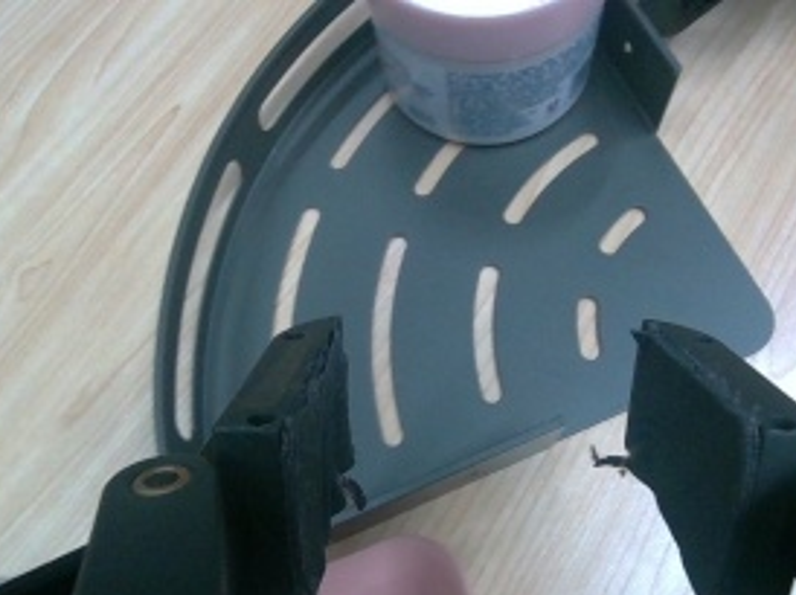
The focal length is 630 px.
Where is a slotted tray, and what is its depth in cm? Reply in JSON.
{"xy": [315, 195], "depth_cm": 26.8}
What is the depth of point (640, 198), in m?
0.257
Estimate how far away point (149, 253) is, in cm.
26.9
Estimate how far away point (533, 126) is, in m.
0.261
